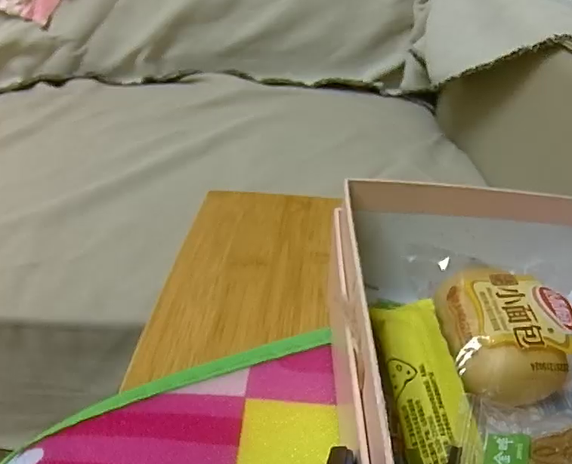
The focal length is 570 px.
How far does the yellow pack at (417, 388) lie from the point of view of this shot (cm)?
Looks like 18.9 cm.
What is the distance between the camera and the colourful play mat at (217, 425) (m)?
The depth is 0.207 m.
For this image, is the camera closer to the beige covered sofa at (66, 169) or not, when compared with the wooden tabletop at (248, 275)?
Nope.
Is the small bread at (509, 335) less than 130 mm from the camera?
Nope.
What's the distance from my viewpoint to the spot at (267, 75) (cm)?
Depth: 91.1 cm.
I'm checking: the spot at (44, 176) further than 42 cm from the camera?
Yep.
